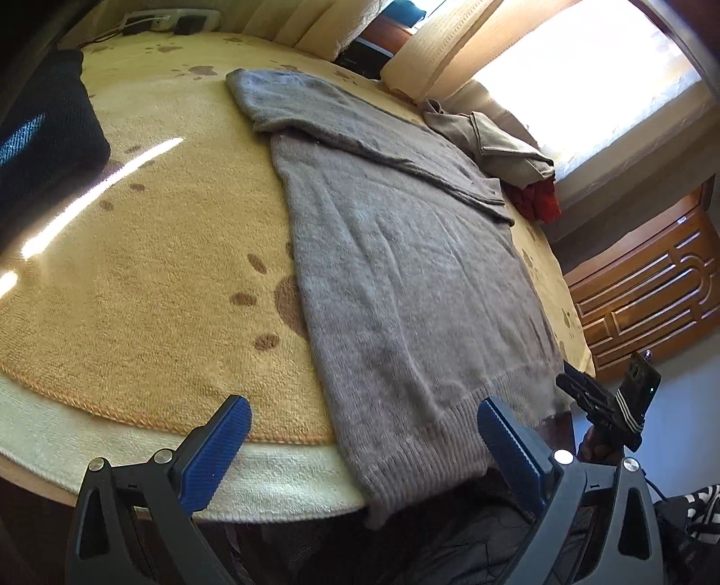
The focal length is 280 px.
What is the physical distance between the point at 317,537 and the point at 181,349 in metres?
0.231

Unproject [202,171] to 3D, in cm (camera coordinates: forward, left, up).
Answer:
(14.3, 10.6, 9.6)

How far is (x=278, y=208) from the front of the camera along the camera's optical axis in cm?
16.6

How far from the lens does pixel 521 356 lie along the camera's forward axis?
0.801 feet

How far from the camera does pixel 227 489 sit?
0.088 m

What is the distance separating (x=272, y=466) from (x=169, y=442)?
0.151ft

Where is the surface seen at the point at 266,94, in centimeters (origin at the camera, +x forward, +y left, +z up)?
(19.9, 9.5, 22.1)

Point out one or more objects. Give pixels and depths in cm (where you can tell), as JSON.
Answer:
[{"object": "yellow paw-print blanket", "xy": [157, 270], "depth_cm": 10.8}, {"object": "grey knitted sweater", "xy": [395, 270], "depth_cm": 19.3}, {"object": "dark blue garment", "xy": [45, 135]}, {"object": "wooden cabinet", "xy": [643, 288]}]

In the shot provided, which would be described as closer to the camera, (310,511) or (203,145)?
(310,511)

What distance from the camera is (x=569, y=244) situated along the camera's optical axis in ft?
2.895

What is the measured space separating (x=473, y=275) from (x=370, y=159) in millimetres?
153

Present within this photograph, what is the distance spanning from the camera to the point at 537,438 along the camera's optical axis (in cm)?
7.2

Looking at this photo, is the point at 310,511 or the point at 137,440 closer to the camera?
the point at 137,440

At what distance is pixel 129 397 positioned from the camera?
8.1 centimetres

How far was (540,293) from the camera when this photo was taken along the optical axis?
0.388 metres

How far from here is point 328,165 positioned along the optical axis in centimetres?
20.6

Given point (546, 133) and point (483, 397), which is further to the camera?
point (546, 133)

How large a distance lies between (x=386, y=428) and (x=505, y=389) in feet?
0.415
